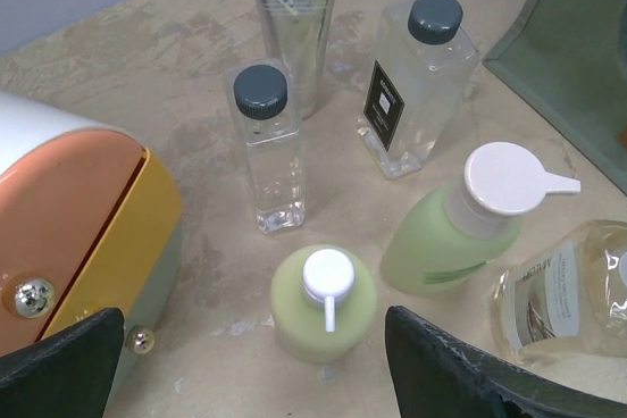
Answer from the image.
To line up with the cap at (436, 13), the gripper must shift right.
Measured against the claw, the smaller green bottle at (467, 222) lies right.
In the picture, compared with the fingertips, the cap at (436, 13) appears higher.
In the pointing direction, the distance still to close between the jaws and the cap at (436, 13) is 9 inches.
